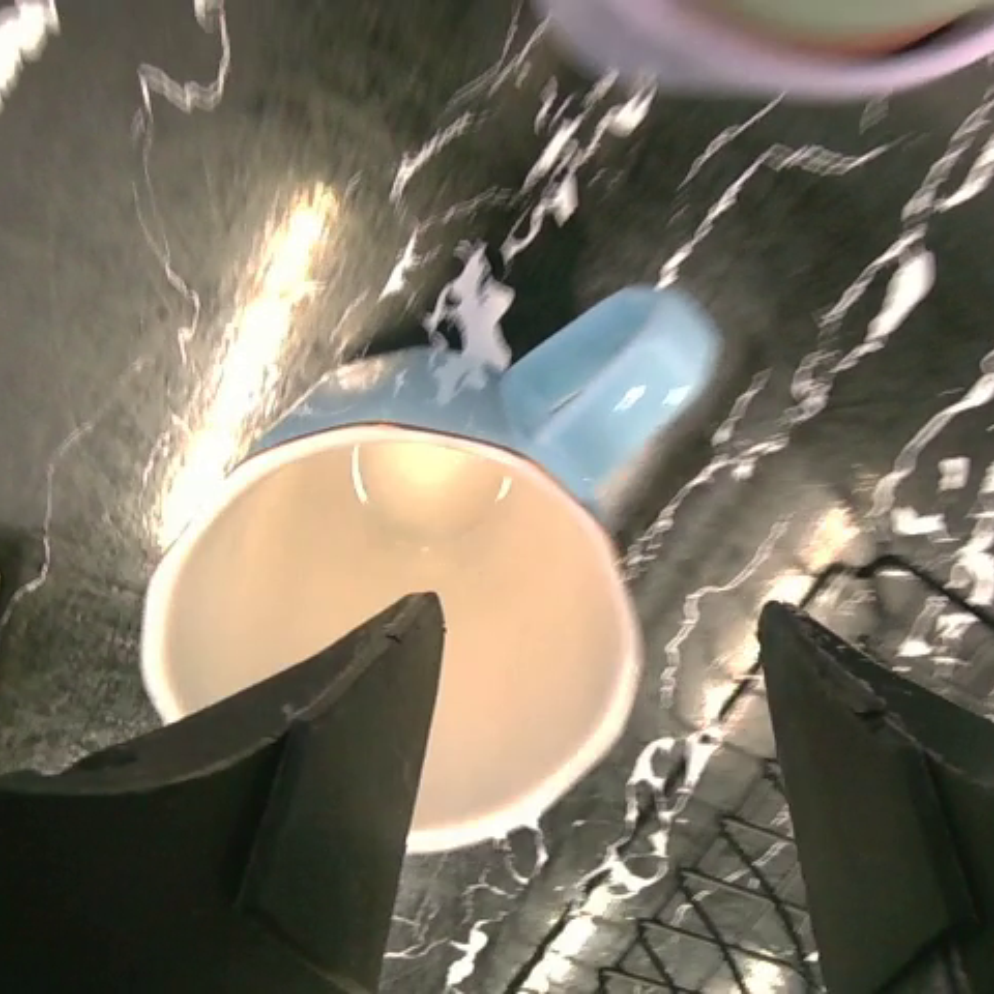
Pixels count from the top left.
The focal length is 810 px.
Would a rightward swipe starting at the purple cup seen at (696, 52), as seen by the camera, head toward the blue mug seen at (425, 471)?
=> No.
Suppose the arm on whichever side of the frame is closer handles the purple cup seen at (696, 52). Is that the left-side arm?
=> No.
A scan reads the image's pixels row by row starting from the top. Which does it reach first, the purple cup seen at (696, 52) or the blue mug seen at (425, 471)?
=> The purple cup.
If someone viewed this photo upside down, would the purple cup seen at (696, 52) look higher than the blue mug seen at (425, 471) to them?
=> No.
